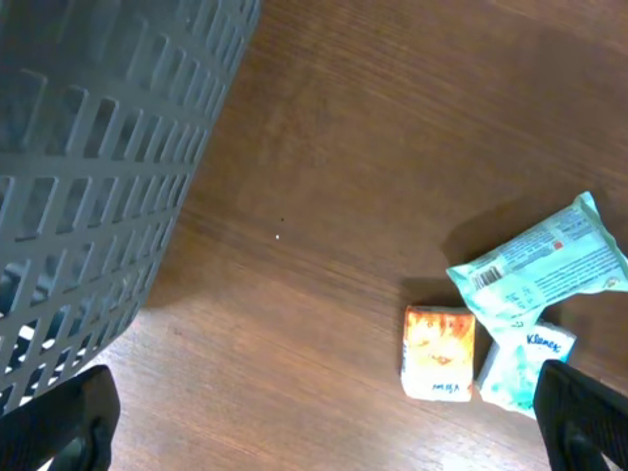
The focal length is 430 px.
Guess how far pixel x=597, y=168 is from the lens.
The depth is 33.5 centimeters.

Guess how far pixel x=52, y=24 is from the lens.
The depth is 14.1 centimeters.

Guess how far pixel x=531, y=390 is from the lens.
The depth is 33.1 centimeters.

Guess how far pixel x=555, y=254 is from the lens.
The depth is 31.5 centimeters.

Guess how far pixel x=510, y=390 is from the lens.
The depth is 33.4 centimeters.

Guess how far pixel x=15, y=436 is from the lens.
The depth is 7.0 centimeters.

